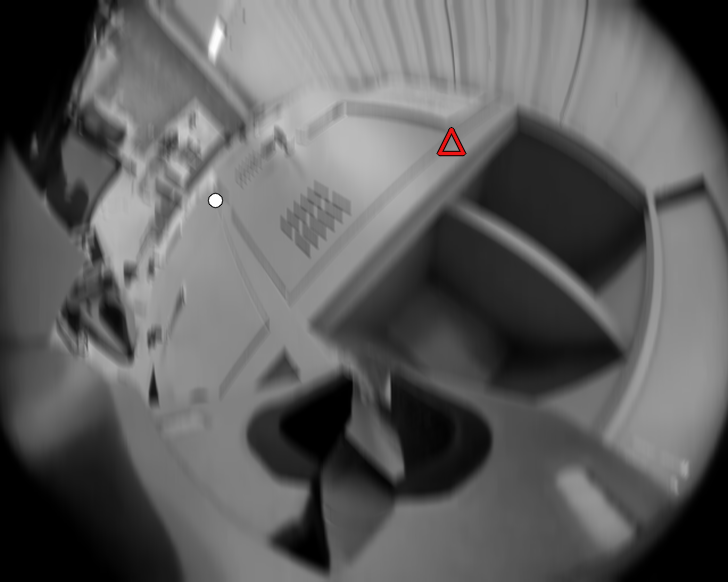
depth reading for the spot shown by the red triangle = 15 cm
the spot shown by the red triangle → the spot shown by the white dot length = 49 cm
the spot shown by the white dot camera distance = 31 cm
